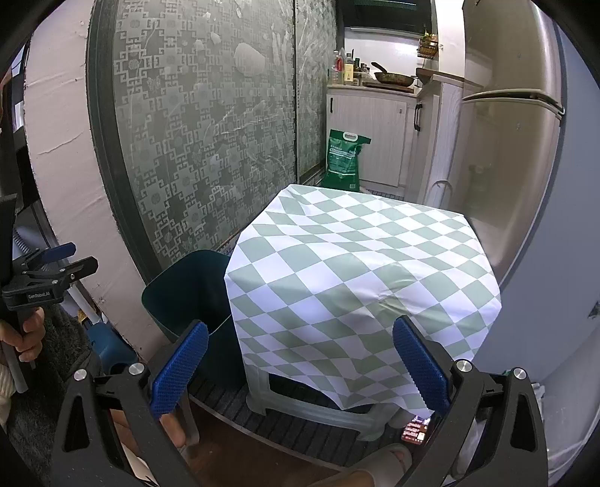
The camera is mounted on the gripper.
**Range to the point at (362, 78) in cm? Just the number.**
122

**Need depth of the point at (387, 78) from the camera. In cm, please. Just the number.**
120

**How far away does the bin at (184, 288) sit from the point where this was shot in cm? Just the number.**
53

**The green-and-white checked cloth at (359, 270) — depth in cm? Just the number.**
22

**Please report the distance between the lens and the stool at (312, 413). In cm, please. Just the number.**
35

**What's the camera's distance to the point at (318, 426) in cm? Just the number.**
44

